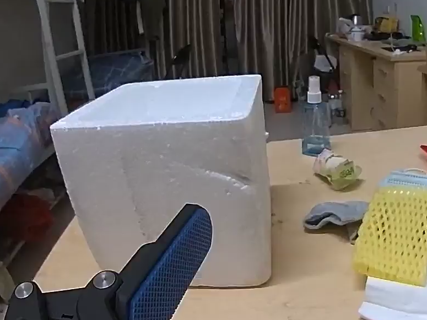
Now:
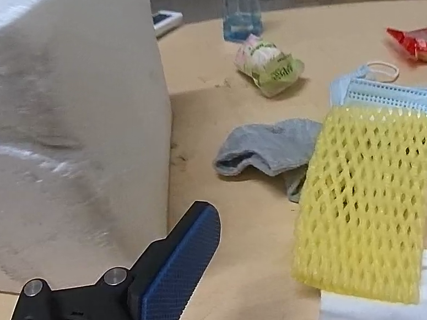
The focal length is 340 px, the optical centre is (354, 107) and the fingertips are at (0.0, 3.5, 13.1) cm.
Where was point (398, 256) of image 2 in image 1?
[413, 260]
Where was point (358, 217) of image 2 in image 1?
[391, 240]
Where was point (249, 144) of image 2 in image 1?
[327, 210]
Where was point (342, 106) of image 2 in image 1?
[384, 187]
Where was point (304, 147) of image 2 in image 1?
[361, 214]
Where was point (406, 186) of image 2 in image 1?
[419, 226]
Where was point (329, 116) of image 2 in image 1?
[376, 193]
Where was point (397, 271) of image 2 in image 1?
[412, 267]
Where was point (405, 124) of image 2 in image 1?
[420, 194]
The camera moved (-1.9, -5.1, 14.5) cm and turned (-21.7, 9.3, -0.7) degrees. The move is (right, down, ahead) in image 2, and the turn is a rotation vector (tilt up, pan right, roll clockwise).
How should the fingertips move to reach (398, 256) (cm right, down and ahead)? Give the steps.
Match in image 1: (413, 260)
Lens distortion: too large to triangulate
Depth by eye ≈ 15.6 cm
Right of the camera ≈ 2.2 cm
Down from the camera ≈ 7.4 cm
From the fingertips = (right, down, depth) − fingertips = (2.2, 7.4, 15.6) − (0.0, 3.5, 13.1) = (2.2, 3.9, 2.5) cm
Between the fingers? no
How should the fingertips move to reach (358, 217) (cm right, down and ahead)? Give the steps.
Match in image 1: (391, 240)
Lens distortion: too large to triangulate
Depth by eye ≈ 16.5 cm
Right of the camera ≈ 0.2 cm
Down from the camera ≈ 5.6 cm
From the fingertips = (right, down, depth) − fingertips = (0.2, 5.6, 16.5) − (0.0, 3.5, 13.1) = (0.2, 2.1, 3.4) cm
Between the fingers? no
